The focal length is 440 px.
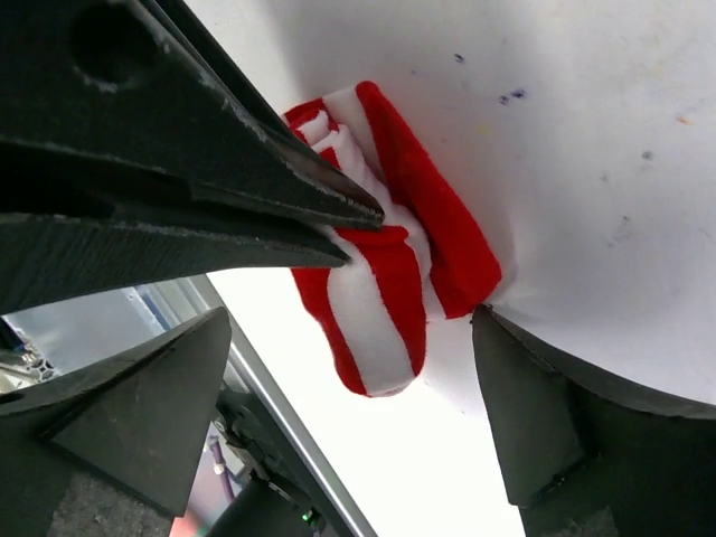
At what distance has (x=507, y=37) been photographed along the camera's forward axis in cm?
10.0

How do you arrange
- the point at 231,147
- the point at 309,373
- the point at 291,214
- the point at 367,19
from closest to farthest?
the point at 231,147, the point at 291,214, the point at 367,19, the point at 309,373

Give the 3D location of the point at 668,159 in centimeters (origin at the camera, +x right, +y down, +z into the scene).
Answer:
(6.6, -2.4, 9.6)

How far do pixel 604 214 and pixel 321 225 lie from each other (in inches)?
2.77

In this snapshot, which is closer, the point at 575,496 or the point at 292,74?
the point at 575,496

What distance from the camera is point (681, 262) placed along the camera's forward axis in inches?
4.15

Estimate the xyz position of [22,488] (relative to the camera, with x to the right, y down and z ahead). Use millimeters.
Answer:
(-50, 32, 63)

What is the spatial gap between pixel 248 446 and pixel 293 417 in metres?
0.062

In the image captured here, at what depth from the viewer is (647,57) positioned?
8.9 cm

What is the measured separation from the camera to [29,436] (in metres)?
0.063

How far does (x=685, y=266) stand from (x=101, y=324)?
40.9 centimetres

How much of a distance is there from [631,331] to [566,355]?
0.034 m

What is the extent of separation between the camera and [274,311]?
0.219 m

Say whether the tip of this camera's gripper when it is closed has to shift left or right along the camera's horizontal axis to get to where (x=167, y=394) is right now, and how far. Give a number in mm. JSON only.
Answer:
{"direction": "left", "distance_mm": 42}

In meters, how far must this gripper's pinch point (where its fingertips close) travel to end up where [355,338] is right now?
0.027

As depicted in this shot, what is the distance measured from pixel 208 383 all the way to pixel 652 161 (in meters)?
0.129

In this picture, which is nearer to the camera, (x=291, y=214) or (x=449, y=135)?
(x=291, y=214)

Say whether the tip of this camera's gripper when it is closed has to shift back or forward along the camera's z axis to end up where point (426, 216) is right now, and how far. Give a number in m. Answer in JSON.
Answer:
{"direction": "back", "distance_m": 0.025}

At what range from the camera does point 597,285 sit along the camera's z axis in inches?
4.74

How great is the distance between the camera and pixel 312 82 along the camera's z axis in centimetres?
13.4

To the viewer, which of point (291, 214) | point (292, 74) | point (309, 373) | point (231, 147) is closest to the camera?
point (231, 147)

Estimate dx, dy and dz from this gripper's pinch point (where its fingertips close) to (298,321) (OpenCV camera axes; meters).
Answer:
(-0.028, 0.008, 0.062)

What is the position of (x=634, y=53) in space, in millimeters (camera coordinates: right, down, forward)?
(55, -44, 89)

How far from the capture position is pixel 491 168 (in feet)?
0.390

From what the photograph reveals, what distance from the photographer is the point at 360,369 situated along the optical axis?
126 mm

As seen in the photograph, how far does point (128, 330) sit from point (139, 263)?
0.321 meters

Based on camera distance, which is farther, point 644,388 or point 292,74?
point 292,74
